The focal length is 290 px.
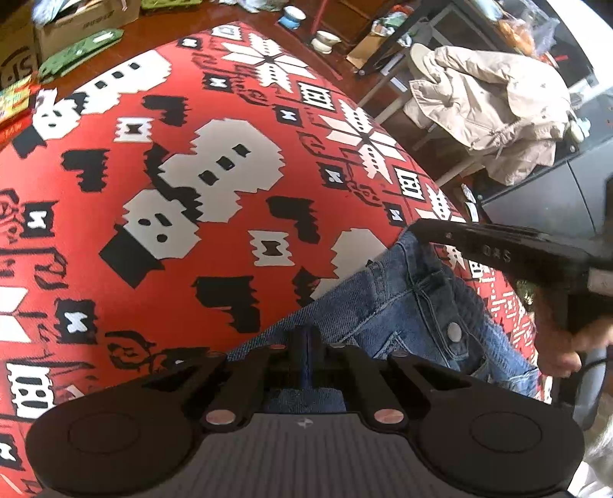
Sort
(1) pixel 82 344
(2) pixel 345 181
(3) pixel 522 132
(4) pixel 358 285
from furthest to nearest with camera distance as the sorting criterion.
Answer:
(3) pixel 522 132 > (2) pixel 345 181 > (4) pixel 358 285 > (1) pixel 82 344

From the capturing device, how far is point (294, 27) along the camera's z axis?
1.08m

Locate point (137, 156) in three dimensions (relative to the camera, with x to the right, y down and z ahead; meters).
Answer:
(-0.103, -0.068, 0.143)

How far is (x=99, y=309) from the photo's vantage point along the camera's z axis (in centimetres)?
11.5

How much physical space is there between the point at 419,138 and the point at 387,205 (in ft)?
3.93

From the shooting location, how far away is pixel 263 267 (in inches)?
6.46

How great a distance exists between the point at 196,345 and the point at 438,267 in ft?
0.64

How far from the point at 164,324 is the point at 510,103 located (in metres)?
0.85

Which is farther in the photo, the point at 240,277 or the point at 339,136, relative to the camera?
the point at 339,136

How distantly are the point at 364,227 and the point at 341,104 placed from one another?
0.14 meters

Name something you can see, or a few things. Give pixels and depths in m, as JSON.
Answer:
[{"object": "red cloth", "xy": [230, 126], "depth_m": 0.180}, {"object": "beige jacket", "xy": [490, 111], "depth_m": 0.572}]

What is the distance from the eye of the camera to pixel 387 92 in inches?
47.53

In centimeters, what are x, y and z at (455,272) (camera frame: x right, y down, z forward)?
(14.9, 0.5, 25.6)

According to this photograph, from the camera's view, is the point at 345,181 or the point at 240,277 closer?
the point at 240,277

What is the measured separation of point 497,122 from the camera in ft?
1.87

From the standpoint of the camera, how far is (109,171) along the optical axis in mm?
133

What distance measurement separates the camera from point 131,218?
134 mm

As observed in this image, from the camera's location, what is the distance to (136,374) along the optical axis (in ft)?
0.38
